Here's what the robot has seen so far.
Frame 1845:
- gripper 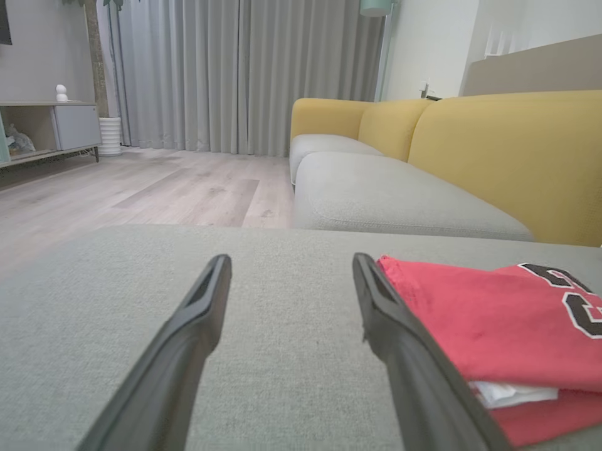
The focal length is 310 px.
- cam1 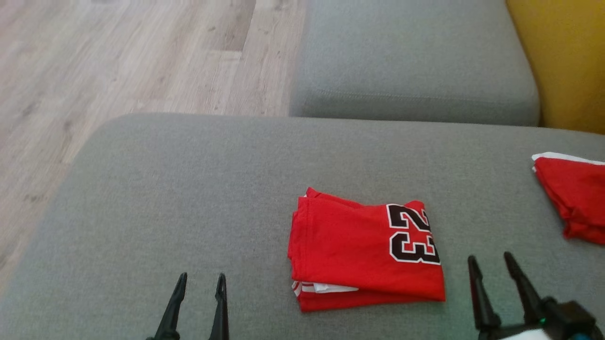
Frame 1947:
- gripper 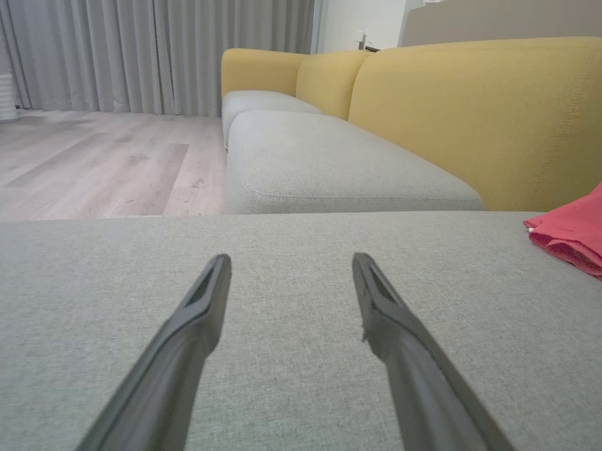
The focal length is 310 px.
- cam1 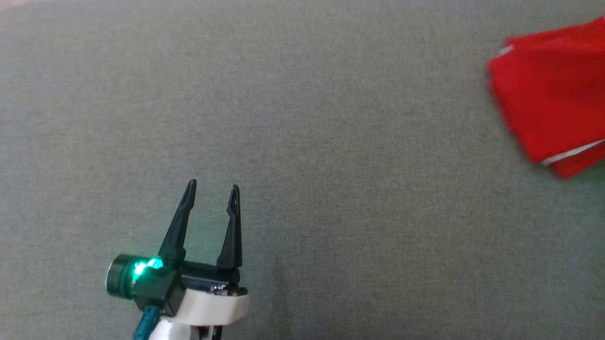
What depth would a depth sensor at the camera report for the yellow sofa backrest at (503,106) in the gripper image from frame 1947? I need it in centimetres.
roughly 71.9 centimetres
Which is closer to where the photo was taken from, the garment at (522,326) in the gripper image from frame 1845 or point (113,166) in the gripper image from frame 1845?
the garment at (522,326) in the gripper image from frame 1845
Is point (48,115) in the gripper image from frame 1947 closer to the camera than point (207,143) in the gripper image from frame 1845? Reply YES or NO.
YES
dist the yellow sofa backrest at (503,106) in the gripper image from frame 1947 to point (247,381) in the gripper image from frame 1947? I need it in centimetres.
roughly 82.6 centimetres
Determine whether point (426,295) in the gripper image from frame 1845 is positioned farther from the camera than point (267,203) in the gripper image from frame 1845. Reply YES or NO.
NO
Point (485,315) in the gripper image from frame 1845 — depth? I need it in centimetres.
roughly 24.6 centimetres
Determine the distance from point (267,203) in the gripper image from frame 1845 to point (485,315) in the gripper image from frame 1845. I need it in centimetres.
roughly 169.3 centimetres
